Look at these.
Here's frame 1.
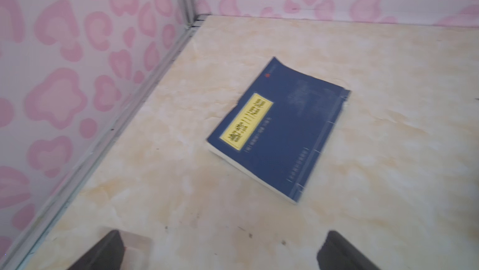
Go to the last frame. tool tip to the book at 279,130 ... 8.1 in
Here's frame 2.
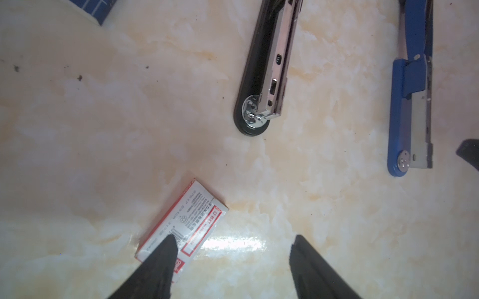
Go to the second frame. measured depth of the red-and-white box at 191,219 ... 5.5 in
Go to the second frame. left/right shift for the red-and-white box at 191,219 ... left 1.3 in
